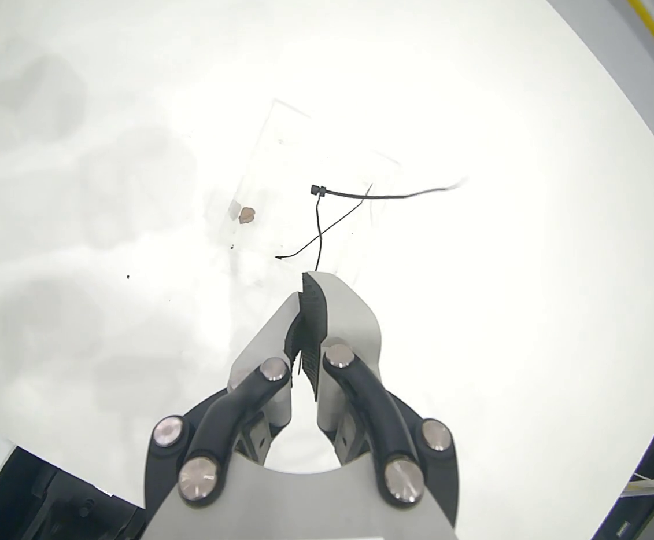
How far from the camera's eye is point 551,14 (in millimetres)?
276

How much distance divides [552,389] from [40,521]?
2.512ft

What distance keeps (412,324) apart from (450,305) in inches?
1.64

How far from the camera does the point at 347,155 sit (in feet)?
0.74

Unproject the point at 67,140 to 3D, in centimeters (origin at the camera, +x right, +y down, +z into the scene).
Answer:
(-17.9, -8.9, 17.4)

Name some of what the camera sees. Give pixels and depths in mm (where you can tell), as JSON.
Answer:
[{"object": "desk", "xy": [469, 85], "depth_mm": 252}, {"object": "zip tie", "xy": [356, 196]}]

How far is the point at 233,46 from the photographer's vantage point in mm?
200

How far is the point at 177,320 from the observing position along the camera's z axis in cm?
19.8

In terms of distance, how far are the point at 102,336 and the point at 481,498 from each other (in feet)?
1.24

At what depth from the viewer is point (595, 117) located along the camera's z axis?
0.963ft

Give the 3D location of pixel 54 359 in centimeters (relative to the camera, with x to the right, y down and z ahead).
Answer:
(-19.2, 6.3, 17.7)

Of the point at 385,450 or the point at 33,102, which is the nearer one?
the point at 385,450

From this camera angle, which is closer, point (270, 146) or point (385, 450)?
point (385, 450)

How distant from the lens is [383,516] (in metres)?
0.05

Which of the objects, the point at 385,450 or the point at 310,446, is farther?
the point at 310,446

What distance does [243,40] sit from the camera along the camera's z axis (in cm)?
20.2

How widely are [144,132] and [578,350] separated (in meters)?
0.46

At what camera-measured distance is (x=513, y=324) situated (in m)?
0.28
